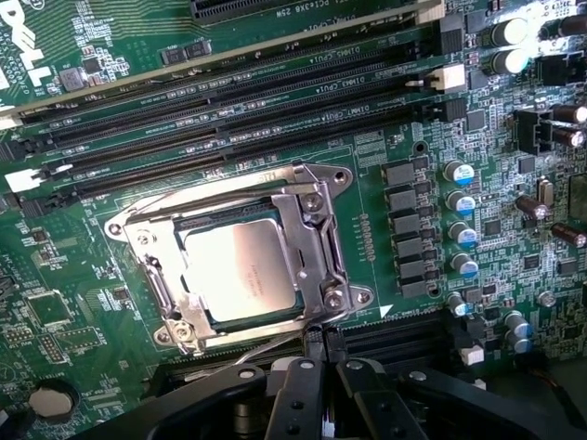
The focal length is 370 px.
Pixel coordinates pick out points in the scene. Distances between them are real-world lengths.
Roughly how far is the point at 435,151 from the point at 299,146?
0.172 ft

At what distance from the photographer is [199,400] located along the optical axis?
0.086 meters

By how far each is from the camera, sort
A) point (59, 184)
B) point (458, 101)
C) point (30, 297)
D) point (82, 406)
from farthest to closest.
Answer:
point (82, 406) → point (30, 297) → point (59, 184) → point (458, 101)

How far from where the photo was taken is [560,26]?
0.412 feet

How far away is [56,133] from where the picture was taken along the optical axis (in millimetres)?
132

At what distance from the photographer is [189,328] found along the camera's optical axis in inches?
6.28

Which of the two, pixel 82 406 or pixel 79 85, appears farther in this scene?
pixel 82 406

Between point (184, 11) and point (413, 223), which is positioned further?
point (413, 223)

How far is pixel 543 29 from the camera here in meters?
0.126

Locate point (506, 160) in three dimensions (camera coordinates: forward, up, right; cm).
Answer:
(14.2, 2.3, 8.3)

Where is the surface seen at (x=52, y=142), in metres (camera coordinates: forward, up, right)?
(0.132, 0.028, -0.088)

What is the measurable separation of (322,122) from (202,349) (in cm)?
11.6

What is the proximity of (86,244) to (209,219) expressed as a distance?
0.055 m

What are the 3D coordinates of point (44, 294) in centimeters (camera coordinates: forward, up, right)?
(16.0, -3.3, -11.1)

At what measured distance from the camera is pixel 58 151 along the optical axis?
136 mm

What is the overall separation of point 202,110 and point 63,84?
50 millimetres

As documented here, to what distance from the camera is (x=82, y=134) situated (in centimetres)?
13.3

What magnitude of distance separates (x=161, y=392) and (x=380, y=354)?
0.102 m

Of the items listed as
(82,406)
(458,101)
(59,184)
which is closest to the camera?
(458,101)

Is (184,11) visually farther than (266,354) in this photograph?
No

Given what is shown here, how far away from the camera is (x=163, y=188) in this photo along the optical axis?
14.3 cm

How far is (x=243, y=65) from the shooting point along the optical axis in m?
0.126

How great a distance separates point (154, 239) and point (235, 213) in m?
0.034
